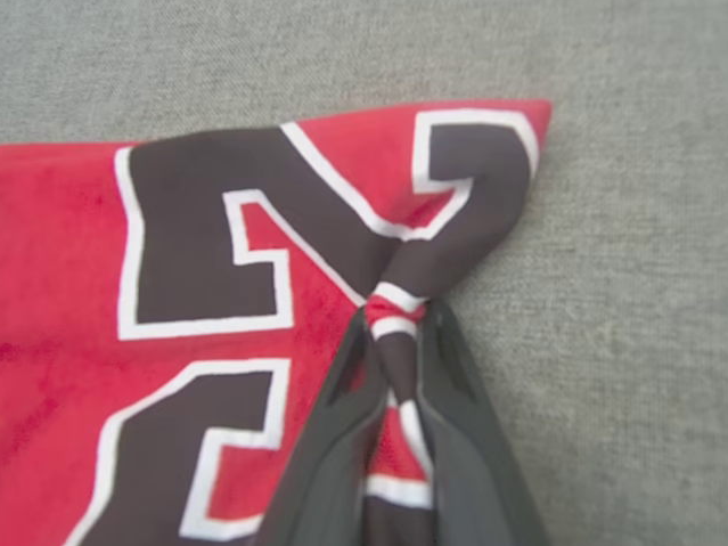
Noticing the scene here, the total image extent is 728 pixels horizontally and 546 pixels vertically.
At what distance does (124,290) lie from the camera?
0.338ft

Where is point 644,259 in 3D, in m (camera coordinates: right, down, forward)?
(0.041, -0.002, 0.080)

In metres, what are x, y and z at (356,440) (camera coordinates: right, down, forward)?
(-0.001, 0.021, 0.069)

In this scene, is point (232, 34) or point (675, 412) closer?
point (675, 412)

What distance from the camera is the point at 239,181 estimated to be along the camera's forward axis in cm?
10.0

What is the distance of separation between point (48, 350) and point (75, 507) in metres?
0.029

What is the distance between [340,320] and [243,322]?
17 mm

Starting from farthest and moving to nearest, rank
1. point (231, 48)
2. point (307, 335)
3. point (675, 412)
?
1. point (231, 48)
2. point (307, 335)
3. point (675, 412)

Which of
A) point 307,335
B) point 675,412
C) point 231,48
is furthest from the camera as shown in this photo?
point 231,48

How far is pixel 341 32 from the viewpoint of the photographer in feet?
0.387

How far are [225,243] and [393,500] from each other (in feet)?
0.178

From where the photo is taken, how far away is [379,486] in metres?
0.068

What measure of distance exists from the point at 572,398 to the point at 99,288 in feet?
0.273

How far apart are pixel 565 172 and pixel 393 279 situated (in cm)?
3.3

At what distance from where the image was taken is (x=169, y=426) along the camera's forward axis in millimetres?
93

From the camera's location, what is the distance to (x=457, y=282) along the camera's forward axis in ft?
0.290

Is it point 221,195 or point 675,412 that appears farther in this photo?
point 221,195

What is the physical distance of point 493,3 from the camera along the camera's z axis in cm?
10.6

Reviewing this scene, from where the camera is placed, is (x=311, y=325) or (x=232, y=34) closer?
(x=311, y=325)

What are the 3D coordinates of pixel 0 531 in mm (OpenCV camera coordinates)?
(-61, 44, 97)

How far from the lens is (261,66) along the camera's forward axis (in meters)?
0.123

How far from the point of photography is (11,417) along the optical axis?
0.103 metres

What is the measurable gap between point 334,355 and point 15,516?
0.209 feet
